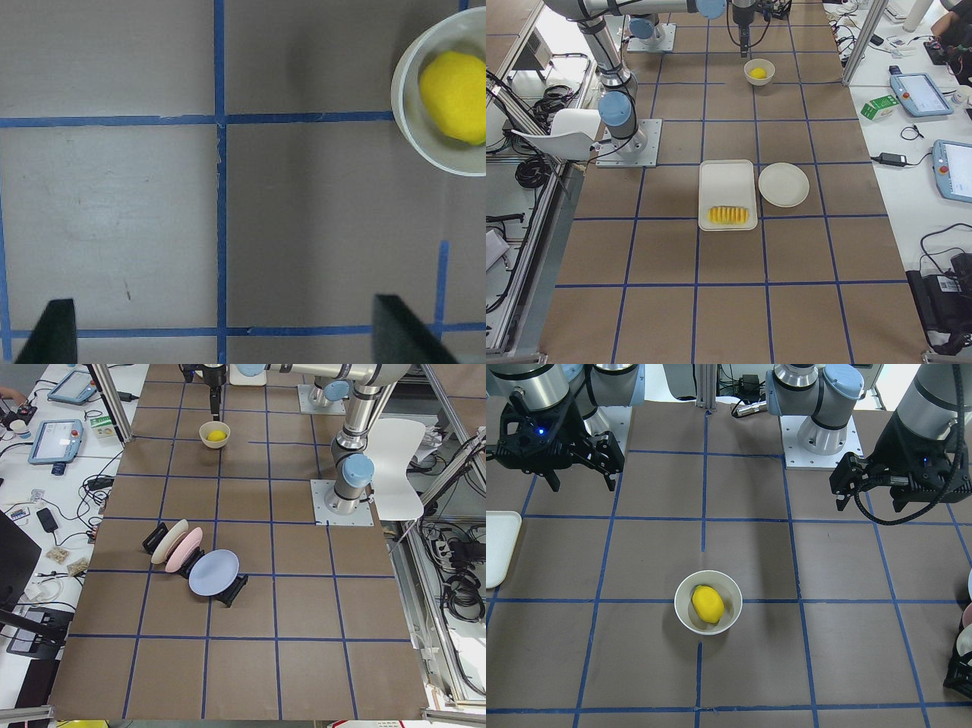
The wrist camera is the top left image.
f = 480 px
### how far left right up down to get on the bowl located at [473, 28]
10.4 inches to the right, 4.9 inches up

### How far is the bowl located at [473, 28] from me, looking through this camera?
18.1 inches

